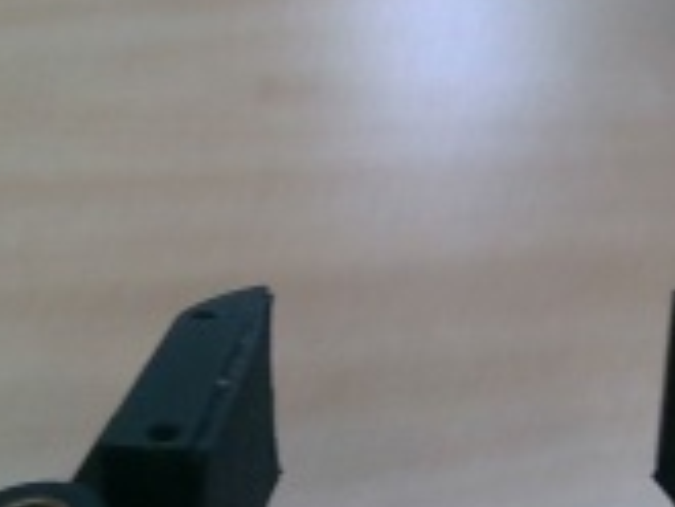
Q1. How much distance separates the camera from pixel (546, 194)?
A1. 7.7 inches

Q2. What's the camera depth reading for pixel (456, 308)?
A2. 6.8 inches

Q3. Which has the larger distance to the camera, pixel (337, 6) or pixel (603, 214)?
A3. Pixel (337, 6)

Q4. From the camera, how far is pixel (177, 100)?
A4. 8.4 inches

Q5. What distance separates pixel (660, 186) from the camera?
A5. 7.8 inches

Q6. I'm checking: pixel (390, 202) further than 4 inches from the camera? (yes/no)
A6. Yes

Q7. Say how far pixel (390, 202) is from pixel (456, 308).
A7. 1.2 inches

